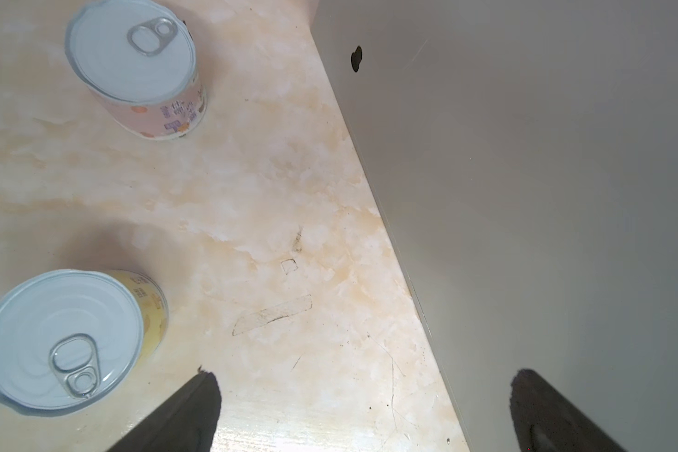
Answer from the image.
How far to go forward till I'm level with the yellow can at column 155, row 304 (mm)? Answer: About 110 mm along the axis.
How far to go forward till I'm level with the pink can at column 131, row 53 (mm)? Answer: About 172 mm along the axis.
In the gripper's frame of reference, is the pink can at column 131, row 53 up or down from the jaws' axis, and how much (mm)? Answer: The gripper's vertical error to the pink can at column 131, row 53, expressed in its own frame, is 85 mm up.
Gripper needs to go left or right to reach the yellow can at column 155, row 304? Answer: left
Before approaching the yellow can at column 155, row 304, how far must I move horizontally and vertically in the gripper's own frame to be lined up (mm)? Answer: The gripper should go 145 mm left and 64 mm down.
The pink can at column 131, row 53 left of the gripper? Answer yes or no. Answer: Yes.
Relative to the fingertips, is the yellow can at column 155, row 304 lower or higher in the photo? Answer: The yellow can at column 155, row 304 is higher in the photo.
